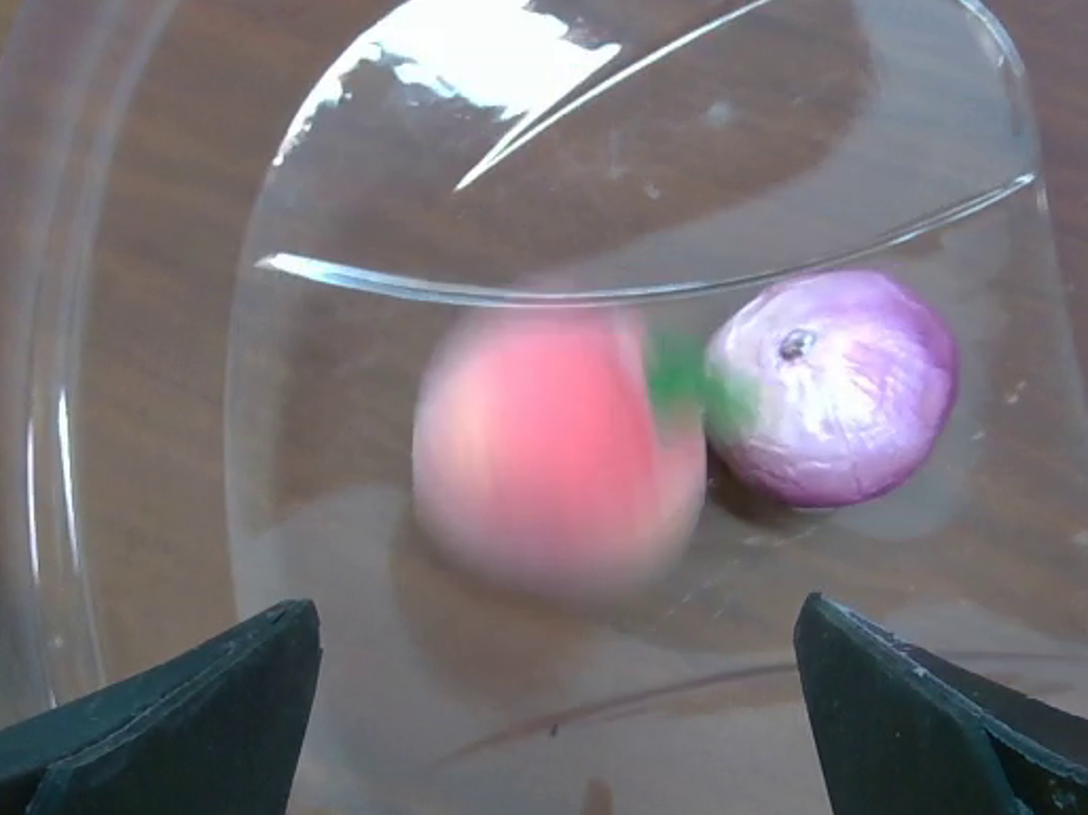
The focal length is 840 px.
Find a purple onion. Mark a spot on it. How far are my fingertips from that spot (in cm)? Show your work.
Where the fingertips would meet: at (555, 617), depth ≈ 14.9 cm
Purple onion: at (849, 360), depth ≈ 23.4 cm
Ahead = object depth − fingertip depth = 23.4 − 14.9 = 8.5 cm
Right of the fingertips ≈ 8.2 cm
Down from the fingertips ≈ -6.2 cm
Straight-line distance = √(ahead² + right² + down²) = √(8.5² + 8.2² + (-6.2)²) = 13.3 cm
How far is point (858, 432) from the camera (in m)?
0.234
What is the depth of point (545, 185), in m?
0.311
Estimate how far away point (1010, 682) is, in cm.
28.4
